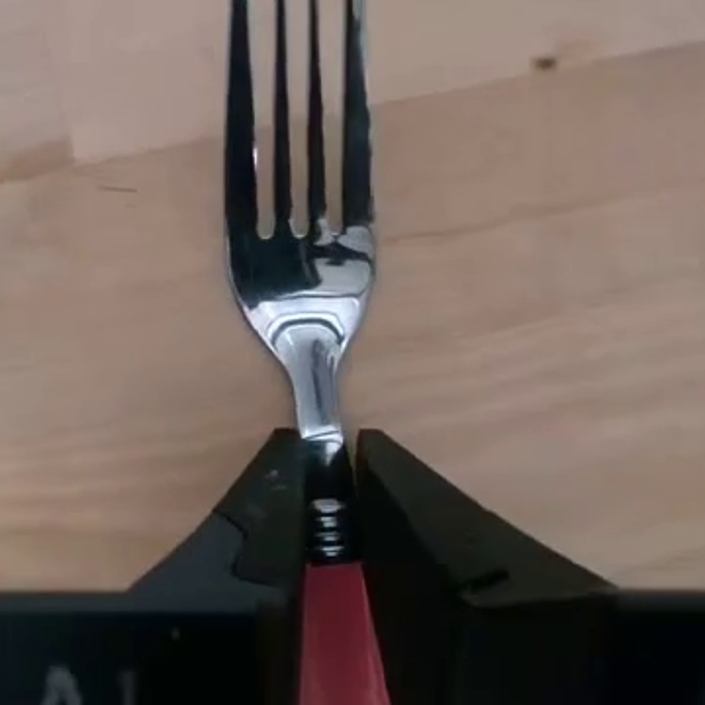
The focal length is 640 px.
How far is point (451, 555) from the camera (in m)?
0.064
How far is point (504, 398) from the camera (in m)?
0.115
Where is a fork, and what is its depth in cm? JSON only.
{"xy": [300, 265], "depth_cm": 10.8}
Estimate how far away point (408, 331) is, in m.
0.114
